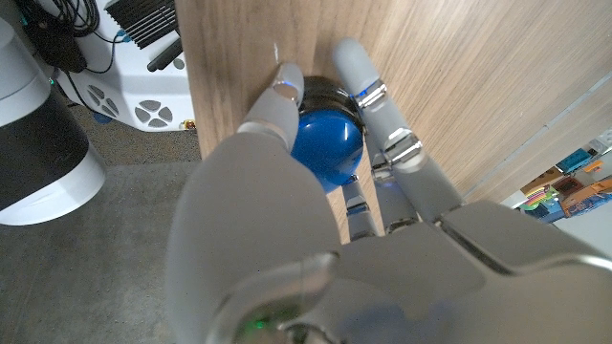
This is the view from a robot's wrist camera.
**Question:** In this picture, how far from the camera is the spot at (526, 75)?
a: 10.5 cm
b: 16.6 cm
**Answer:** b

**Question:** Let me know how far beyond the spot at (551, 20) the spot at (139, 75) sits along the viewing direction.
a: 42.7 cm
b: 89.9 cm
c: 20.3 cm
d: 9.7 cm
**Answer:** a

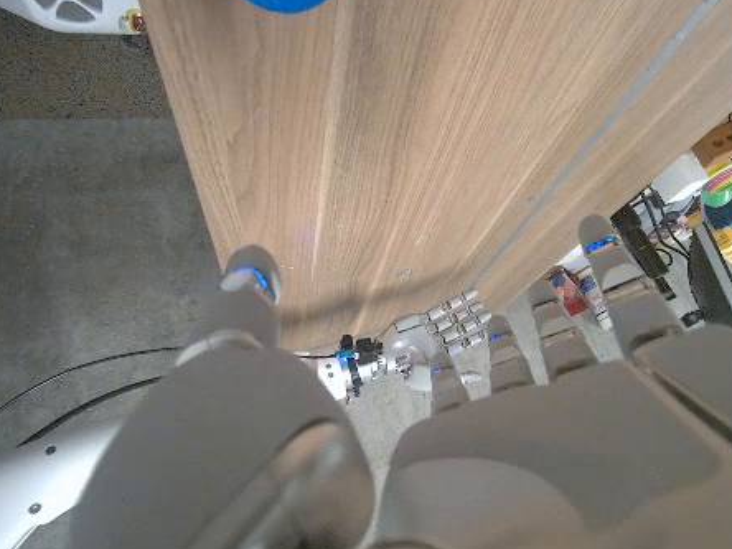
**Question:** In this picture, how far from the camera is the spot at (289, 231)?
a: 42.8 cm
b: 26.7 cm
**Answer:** a

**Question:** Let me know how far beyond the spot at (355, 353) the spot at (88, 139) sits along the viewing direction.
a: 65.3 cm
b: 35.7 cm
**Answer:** a

